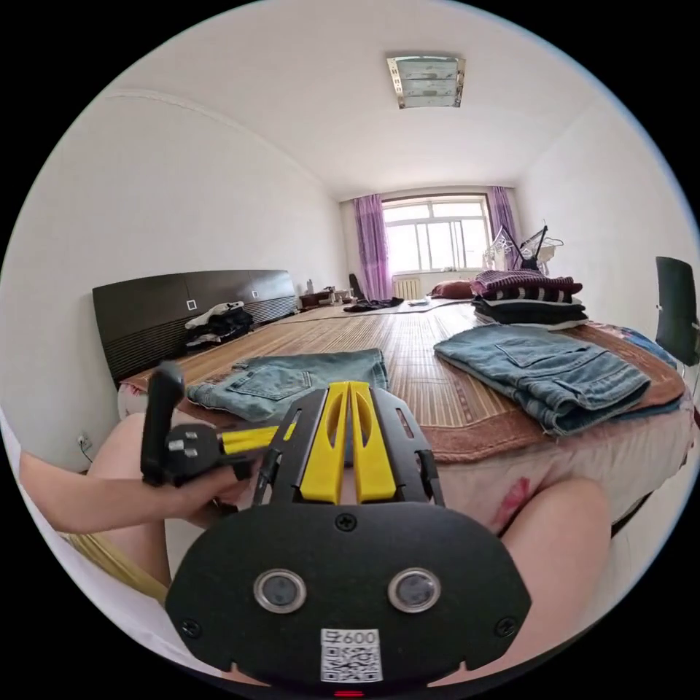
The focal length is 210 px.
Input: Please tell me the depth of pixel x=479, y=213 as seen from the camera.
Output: Approximately 3.84 meters
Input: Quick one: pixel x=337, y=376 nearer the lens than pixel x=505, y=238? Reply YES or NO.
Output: YES
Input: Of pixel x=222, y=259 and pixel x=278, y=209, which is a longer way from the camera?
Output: Pixel x=278, y=209
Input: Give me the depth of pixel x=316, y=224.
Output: Approximately 3.66 meters
